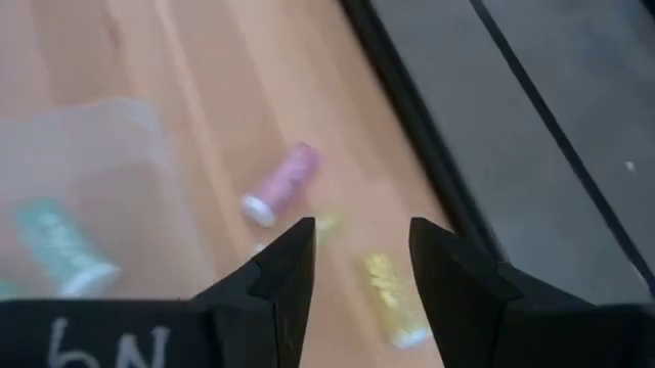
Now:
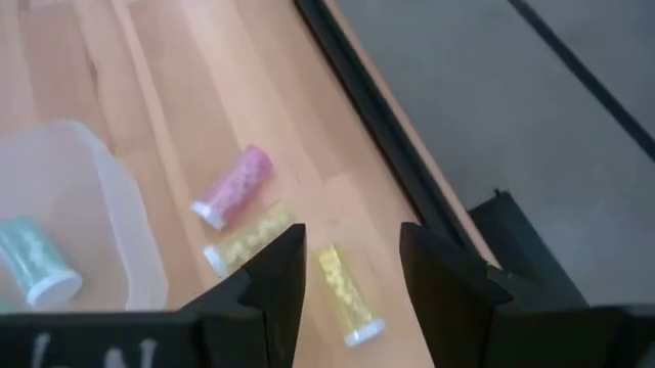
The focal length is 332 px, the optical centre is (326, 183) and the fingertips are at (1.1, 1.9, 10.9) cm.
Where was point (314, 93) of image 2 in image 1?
[358, 96]
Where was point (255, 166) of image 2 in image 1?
[305, 163]
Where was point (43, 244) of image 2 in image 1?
[68, 231]
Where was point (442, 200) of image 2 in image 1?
[479, 213]
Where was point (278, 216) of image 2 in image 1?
[325, 216]
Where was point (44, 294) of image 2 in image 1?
[80, 288]
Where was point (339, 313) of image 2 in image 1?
[385, 315]
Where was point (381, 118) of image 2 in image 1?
[426, 130]
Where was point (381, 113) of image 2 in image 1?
[426, 127]
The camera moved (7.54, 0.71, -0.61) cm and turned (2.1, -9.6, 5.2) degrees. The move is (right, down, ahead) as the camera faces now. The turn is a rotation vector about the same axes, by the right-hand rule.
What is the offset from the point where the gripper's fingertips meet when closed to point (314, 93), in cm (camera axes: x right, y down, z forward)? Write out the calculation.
Match in image 1: (358, 96)
Lens distortion: small
Corrected for the turn = (358, 96) rotated by (-2.1, 9.6, -5.2) degrees = (407, 101)
Parallax in x = 407 − 314 = 93 px
Pixels from centre = 407 − 326 = 81 px
Depth = (focal length × move right − pixels from centre × move ahead) / parallax = (332 × 7.54 − 81 × (-0.61)) / 93 = (2503.28 − (-49.41)) / 93 = 2552.69 / 93 = 27.4 cm
Right of the camera = (x − centre x) × depth / focal length = (314 − 326) × 27.4 / 332 = -1.0 cm
Down from the camera = (y − centre y) × depth / focal length = (93 − 183) × 27.4 / 332 = -7.4 cm
From the fingertips = (right, down, depth) − fingertips = (-1.0, -7.4, 27.4) − (1.1, 1.9, 10.9) = (-2.1, -9.3, 16.5) cm
Between the fingers? no
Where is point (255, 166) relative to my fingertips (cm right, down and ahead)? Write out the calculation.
Match in image 1: (305, 163)
Lens distortion: small
Corrected for the turn = (305, 163) rotated by (-2.1, 9.6, -5.2) degrees = (360, 175)
Parallax in x = 360 − 255 = 105 px
Pixels from centre = 360 − 326 = 34 px
Depth = (focal length × move right − pixels from centre × move ahead) / parallax = (332 × 7.54 − 34 × (-0.61)) / 105 = (2503.28 − (-20.74)) / 105 = 2524.02 / 105 = 24.0 cm
Right of the camera = (x − centre x) × depth / focal length = (255 − 326) × 24.0 / 332 = -5.1 cm
Down from the camera = (y − centre y) × depth / focal length = (166 − 183) × 24.0 / 332 = -1.2 cm
From the fingertips = (right, down, depth) − fingertips = (-5.1, -1.2, 24.0) − (1.1, 1.9, 10.9) = (-6.2, -3.1, 13.1) cm
Between the fingers? no
